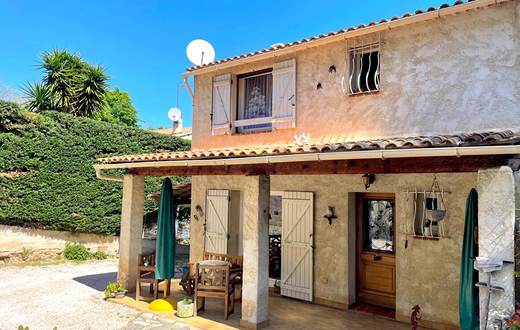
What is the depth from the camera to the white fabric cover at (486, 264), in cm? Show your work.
Edge pixels: (473, 263), (502, 265)
Actual size across the line of sight ≈ 34.9 cm
Apparent size = sqrt((502 - 473)^2 + (265 - 263)^2) = 29 px
Focal length ≈ 350 px
Depth = focal length * actual size / apparent size = 350 * 34.9 / 29 = 421.2 cm
